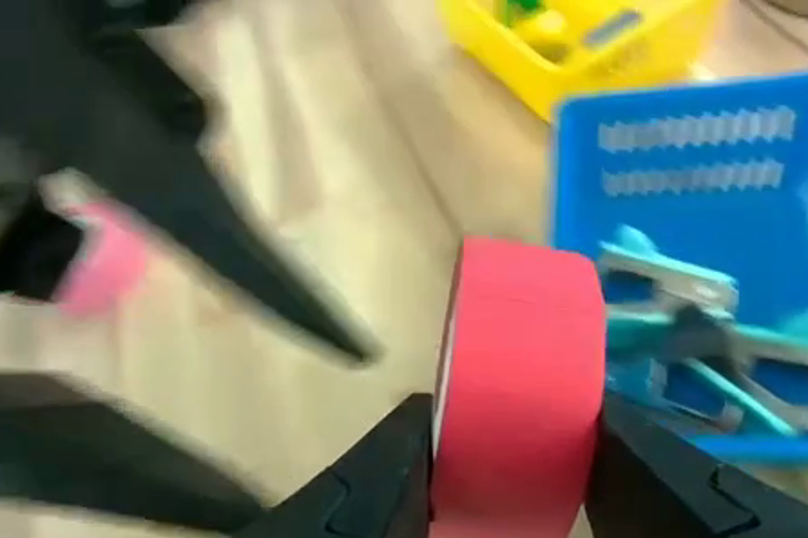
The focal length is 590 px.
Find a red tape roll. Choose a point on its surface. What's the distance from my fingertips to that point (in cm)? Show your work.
Where the fingertips would meet: at (517, 424), depth ≈ 10.9 cm
Red tape roll: at (515, 392), depth ≈ 9.0 cm
Forward = object depth − fingertip depth = 9.0 − 10.9 = -1.9 cm
Right of the fingertips ≈ -0.2 cm
Down from the fingertips ≈ -0.8 cm
Distance = √(forward² + right² + down²) = √((-1.9)² + (-0.2)² + (-0.8)²) = 2.1 cm
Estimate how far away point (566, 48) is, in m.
0.345
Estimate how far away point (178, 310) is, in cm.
31.8
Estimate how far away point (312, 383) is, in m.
0.276
